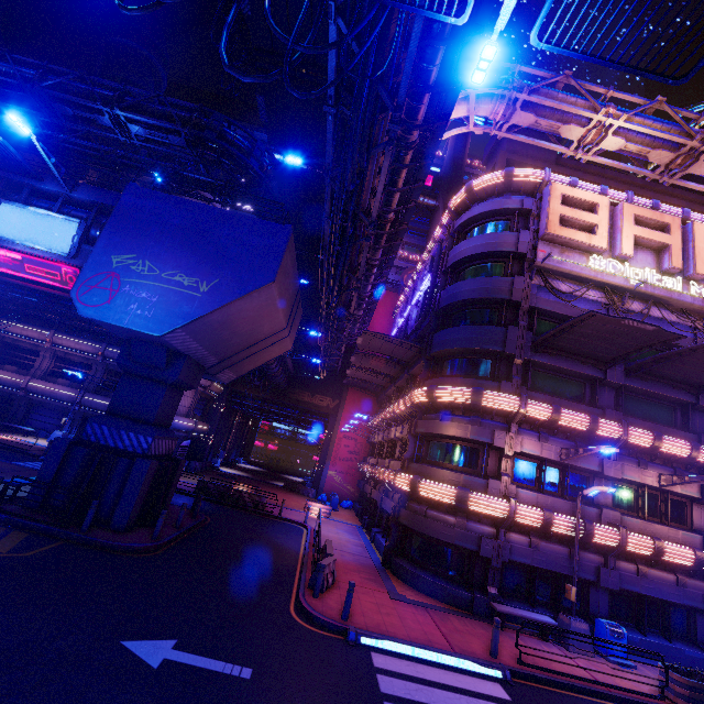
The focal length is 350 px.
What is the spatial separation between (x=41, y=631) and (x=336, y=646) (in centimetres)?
693

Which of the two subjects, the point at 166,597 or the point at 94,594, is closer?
the point at 94,594

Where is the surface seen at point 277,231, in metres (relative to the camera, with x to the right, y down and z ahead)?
(-3.20, -5.19, 15.16)

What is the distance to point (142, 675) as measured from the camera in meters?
6.89

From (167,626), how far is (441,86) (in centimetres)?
1837

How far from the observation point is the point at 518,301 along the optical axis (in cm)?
1869

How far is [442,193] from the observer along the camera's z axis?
164ft

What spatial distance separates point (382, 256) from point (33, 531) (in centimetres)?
2235

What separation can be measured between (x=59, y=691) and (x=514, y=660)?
1220 centimetres

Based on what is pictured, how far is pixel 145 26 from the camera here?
1726 inches

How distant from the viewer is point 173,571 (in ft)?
38.8

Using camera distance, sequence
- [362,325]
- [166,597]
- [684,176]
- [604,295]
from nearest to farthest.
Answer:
1. [166,597]
2. [604,295]
3. [362,325]
4. [684,176]

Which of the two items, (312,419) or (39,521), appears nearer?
(39,521)

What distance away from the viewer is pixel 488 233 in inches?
814

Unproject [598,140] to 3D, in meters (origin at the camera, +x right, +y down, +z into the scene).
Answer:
(13.49, -11.57, 19.23)

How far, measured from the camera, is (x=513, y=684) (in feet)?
33.1

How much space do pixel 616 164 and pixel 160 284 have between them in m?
24.5

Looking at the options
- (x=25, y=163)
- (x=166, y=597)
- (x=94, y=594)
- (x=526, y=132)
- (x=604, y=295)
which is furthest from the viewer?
(x=526, y=132)

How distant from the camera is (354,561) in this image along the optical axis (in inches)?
702

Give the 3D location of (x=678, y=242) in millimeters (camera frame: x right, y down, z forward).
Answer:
(17388, -5835, 18766)

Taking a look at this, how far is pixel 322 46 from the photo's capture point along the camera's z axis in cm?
585

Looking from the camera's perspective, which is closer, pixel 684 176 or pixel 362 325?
pixel 362 325

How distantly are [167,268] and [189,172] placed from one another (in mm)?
21116
